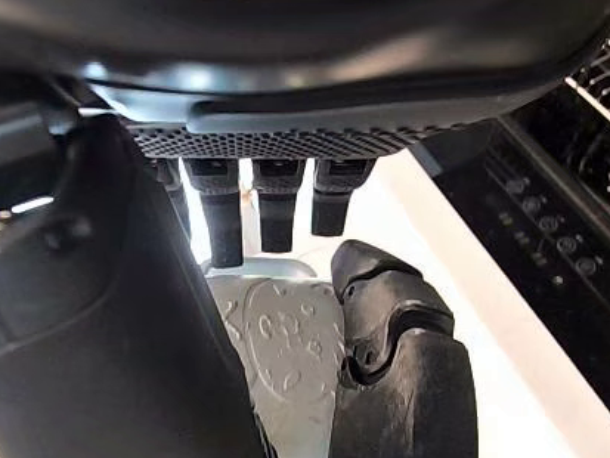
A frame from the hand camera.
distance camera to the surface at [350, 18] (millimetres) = 54
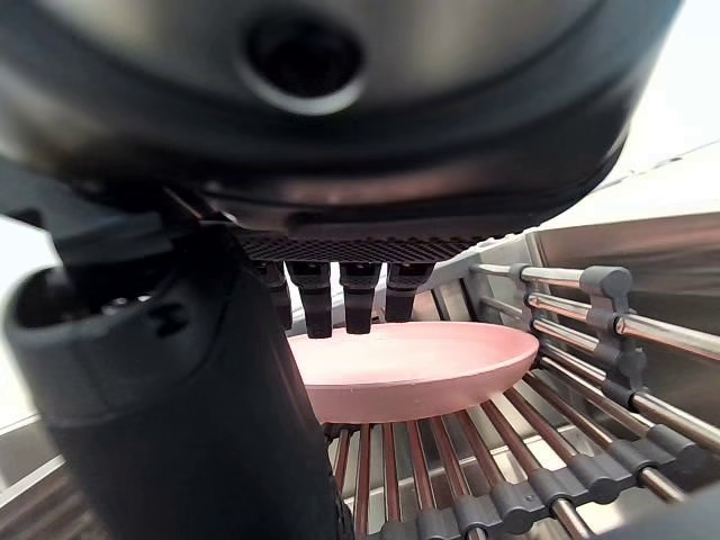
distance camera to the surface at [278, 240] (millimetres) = 75
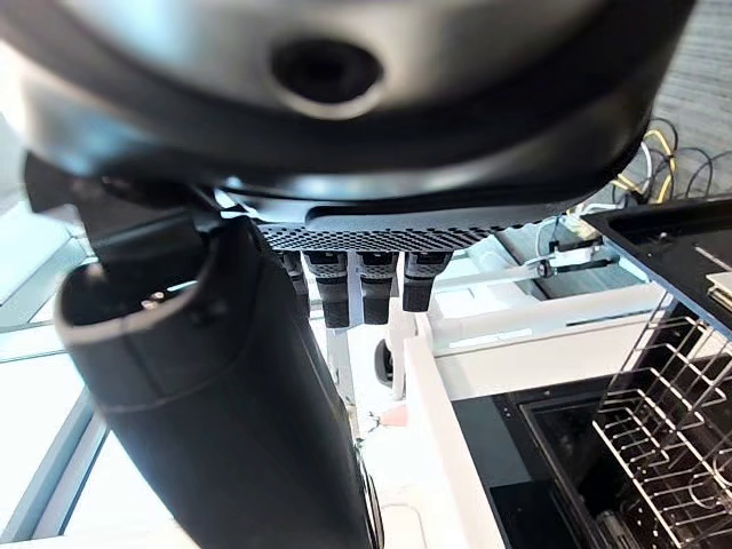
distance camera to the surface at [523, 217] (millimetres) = 69
